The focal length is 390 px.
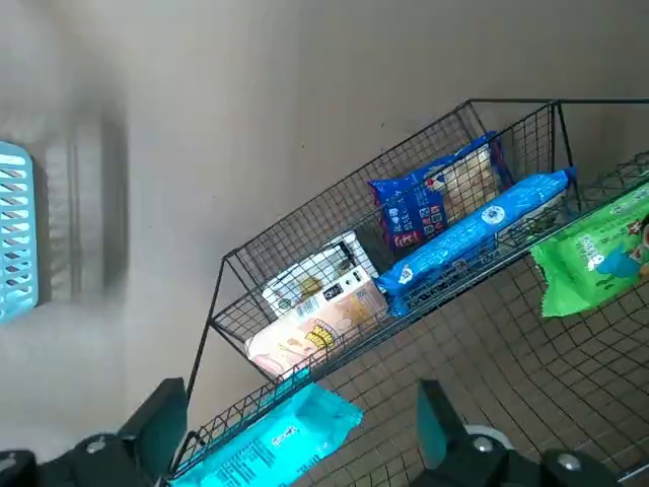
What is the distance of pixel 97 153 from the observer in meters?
0.588

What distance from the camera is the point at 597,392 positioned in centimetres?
62.7

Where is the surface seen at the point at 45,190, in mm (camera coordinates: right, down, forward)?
(-429, -84, 595)

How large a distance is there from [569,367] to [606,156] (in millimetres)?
333

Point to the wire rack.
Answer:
[455, 336]

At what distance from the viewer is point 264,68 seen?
22.52 inches

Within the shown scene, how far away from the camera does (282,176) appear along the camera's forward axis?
59.2cm

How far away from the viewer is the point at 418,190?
537mm

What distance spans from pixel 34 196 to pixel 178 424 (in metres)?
0.625

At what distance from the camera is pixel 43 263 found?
0.609 metres

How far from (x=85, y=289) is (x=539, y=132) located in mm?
736

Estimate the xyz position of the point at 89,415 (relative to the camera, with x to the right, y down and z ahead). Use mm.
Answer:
(-389, 281, 641)

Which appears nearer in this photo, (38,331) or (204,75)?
(204,75)

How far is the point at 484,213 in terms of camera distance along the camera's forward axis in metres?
0.406

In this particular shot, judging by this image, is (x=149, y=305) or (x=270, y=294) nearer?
(x=270, y=294)

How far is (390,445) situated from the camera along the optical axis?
2.118ft

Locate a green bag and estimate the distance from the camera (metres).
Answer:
[599, 253], 0.214 metres

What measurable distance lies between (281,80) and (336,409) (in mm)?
477

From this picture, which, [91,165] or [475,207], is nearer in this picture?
[475,207]
